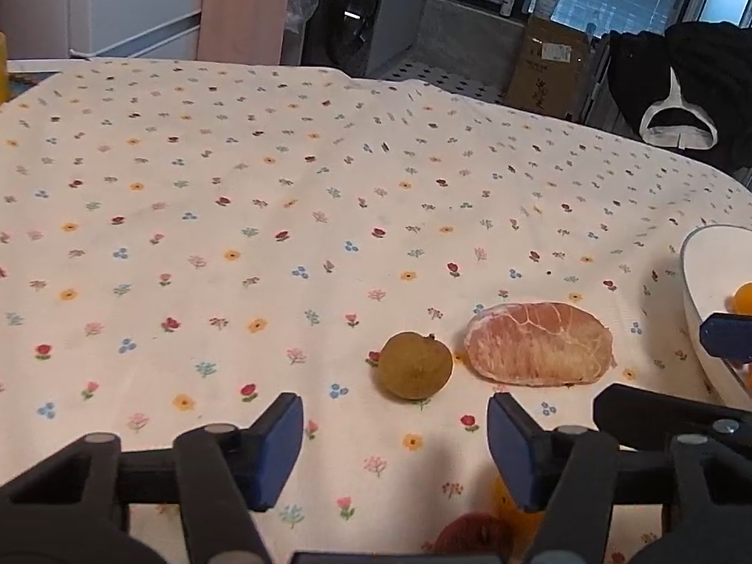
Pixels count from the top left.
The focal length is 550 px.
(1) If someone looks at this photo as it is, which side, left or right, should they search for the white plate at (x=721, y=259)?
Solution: right
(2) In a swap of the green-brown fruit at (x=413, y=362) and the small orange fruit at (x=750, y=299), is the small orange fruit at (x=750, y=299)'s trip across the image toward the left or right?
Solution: left
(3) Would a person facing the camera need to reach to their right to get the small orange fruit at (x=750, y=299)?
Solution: no
